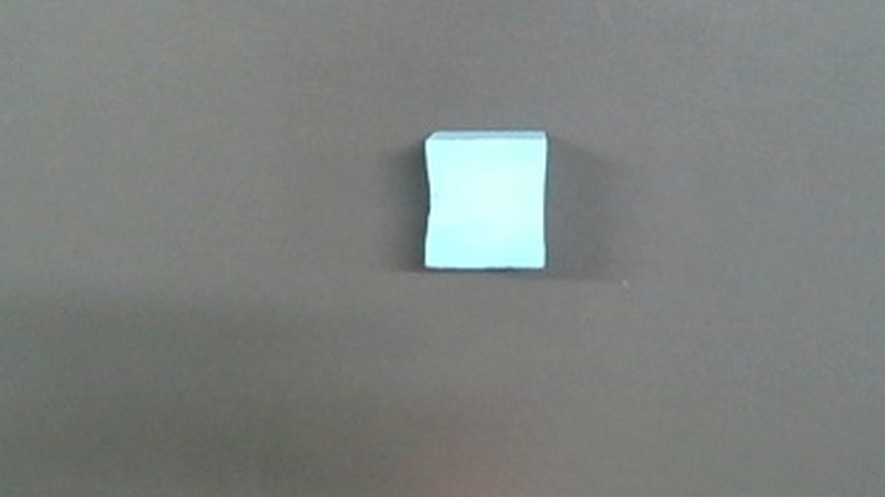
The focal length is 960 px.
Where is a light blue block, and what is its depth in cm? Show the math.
Pixel: (487, 175)
Edges: (486, 131), (486, 269)
Apparent size = 269 - 131 = 138 px
Real size: about 7.2 cm
Depth = focal length * real size / apparent size = 960 * 7.2 / 138 = 50.1 cm
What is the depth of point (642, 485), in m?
0.536
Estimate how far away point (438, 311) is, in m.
0.526
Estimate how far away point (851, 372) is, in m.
0.514
